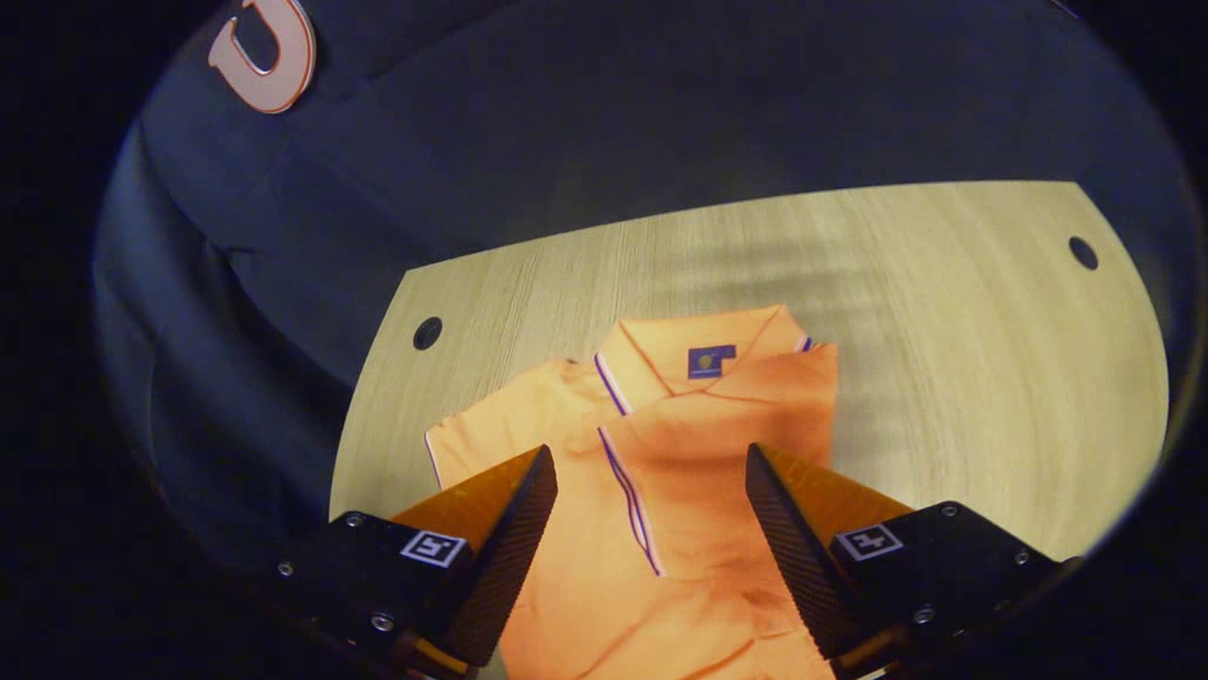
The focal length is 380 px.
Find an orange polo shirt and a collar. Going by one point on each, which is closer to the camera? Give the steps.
Orange polo shirt: pixel (738, 362), depth ≈ 28.3 cm
Collar: pixel (644, 350), depth ≈ 31.8 cm
Compare the depths: 28.3 < 31.8
Closer to the camera: orange polo shirt
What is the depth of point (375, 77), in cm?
22.5
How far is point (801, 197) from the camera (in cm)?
38.1
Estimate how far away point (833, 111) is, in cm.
26.6
